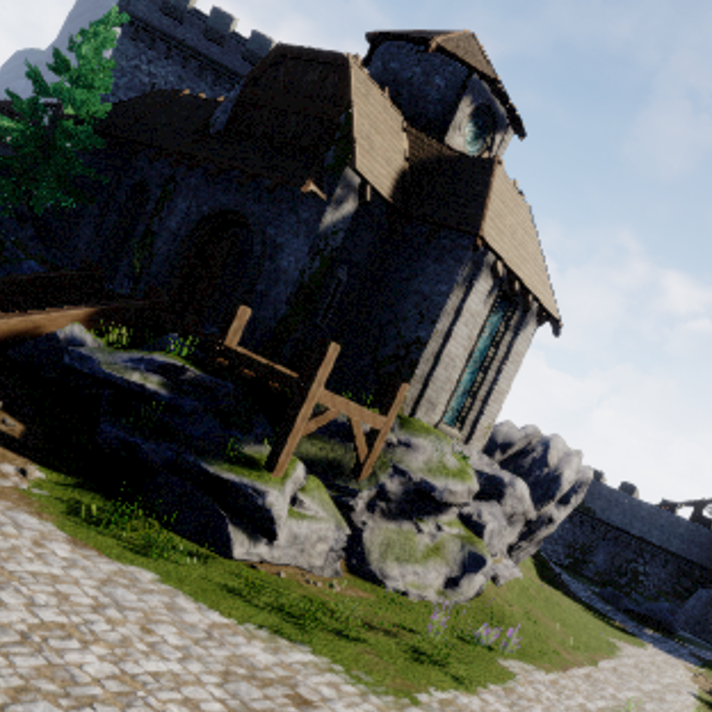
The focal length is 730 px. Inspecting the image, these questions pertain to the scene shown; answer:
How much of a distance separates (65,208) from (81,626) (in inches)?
1113

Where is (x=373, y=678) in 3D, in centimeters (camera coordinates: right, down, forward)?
(28, 526, 1132)

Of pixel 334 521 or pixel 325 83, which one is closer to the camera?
pixel 334 521

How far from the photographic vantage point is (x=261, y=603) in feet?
42.7

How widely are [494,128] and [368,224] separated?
7853 mm

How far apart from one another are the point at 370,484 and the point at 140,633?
9.43m

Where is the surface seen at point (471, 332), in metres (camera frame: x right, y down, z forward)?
(3.78, -0.69, 23.48)

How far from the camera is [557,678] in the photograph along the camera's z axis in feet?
53.2

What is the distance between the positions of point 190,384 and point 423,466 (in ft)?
20.8

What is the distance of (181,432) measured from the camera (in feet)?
54.3

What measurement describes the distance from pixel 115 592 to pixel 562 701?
9.53 m

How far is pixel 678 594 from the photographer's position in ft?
154

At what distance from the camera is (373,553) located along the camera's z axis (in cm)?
1817

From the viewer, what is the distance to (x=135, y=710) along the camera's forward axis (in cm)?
771

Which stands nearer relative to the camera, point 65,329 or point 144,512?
point 144,512

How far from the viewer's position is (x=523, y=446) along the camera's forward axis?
89.4 feet

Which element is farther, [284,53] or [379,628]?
[284,53]

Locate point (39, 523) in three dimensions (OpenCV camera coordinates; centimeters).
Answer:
(-513, 287, 1275)

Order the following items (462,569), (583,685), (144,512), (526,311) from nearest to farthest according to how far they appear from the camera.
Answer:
1. (144,512)
2. (583,685)
3. (462,569)
4. (526,311)

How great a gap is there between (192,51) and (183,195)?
28988mm

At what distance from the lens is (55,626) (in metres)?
9.08

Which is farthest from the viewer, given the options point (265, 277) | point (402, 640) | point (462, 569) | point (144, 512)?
point (265, 277)

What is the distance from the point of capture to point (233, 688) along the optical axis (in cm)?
912
